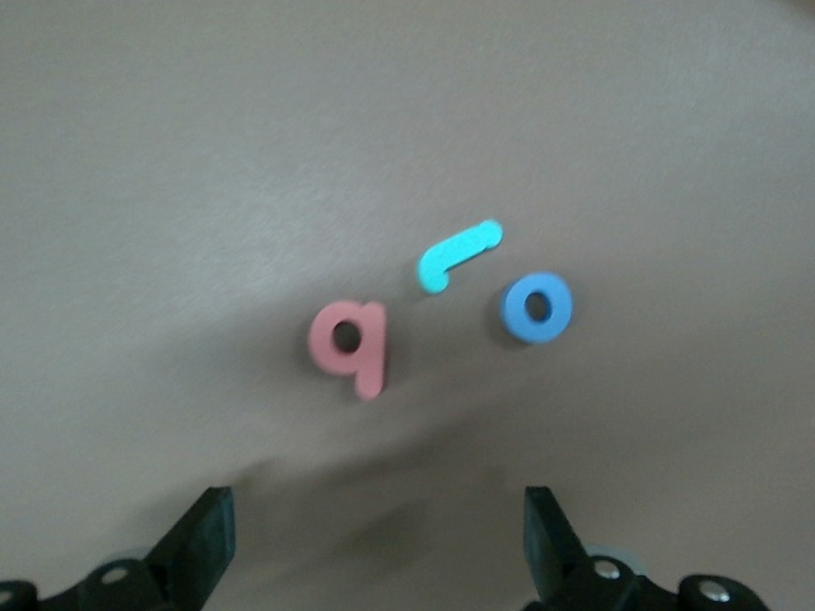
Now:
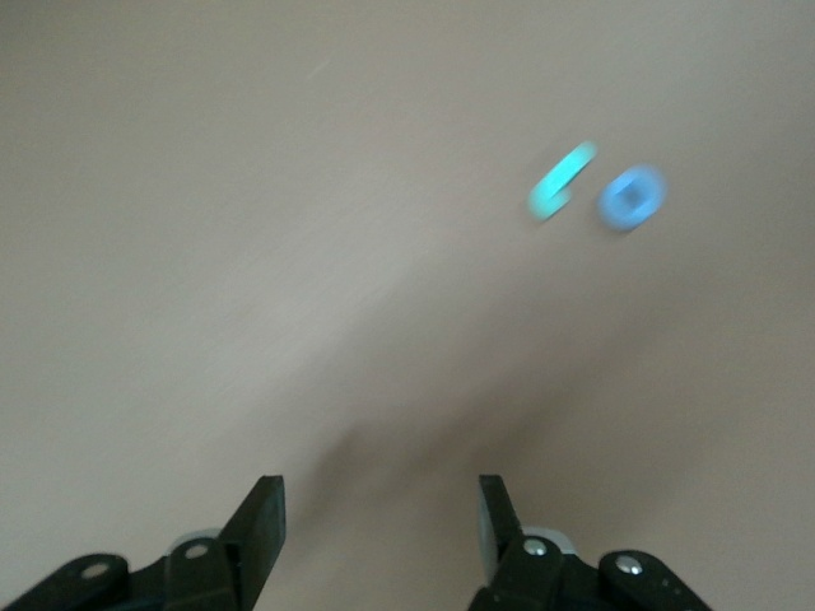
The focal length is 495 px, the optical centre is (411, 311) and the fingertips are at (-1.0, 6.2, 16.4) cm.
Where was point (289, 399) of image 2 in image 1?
out of view
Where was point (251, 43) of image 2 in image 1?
out of view
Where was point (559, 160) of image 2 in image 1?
[452, 233]
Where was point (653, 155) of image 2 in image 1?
[566, 263]
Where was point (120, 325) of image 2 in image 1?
out of view
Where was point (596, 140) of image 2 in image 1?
[502, 223]
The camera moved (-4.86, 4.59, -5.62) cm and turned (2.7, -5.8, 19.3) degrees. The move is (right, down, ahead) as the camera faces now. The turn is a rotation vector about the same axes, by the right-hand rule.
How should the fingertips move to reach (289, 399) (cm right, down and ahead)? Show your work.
Same point in image 1: out of view, so can't triangulate
Depth ~ 22.5 cm
Right of the camera = (x - centre x) * depth / focal length = (289 - 411) * 22.5 / 495 = -5.5 cm
Down from the camera = (y - centre y) * depth / focal length = (399 - 311) * 22.5 / 495 = 4.0 cm
Offset = (right, down, depth) - fingertips = (-5.5, 4.0, 22.5) - (-1.0, 6.2, 16.4) = (-4.5, -2.2, 6.1) cm
Between the fingers? no
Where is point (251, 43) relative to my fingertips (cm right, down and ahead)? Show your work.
Same point in image 1: out of view, so can't triangulate
Depth ~ 22.7 cm
Right of the camera = (x - centre x) * depth / focal length = (251 - 411) * 22.7 / 495 = -7.3 cm
Down from the camera = (y - centre y) * depth / focal length = (43 - 311) * 22.7 / 495 = -12.3 cm
Offset = (right, down, depth) - fingertips = (-7.3, -12.3, 22.7) - (-1.0, 6.2, 16.4) = (-6.3, -18.5, 6.3) cm
Between the fingers? no
